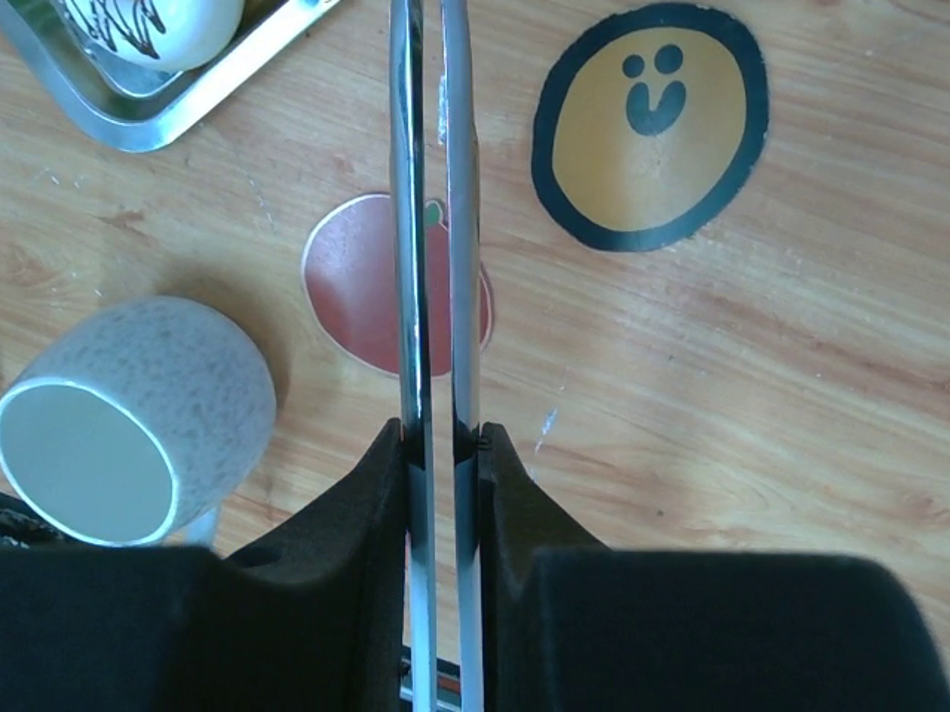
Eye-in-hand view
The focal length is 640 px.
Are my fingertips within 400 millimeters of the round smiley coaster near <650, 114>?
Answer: yes
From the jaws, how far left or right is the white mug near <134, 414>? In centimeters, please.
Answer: Maybe 11.6 centimeters to the left.
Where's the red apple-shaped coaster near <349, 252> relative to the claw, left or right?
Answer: From what I can see, left.
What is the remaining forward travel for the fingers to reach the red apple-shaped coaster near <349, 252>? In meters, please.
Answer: Approx. 0.131 meters.
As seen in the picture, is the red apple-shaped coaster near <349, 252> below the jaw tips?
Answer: No.
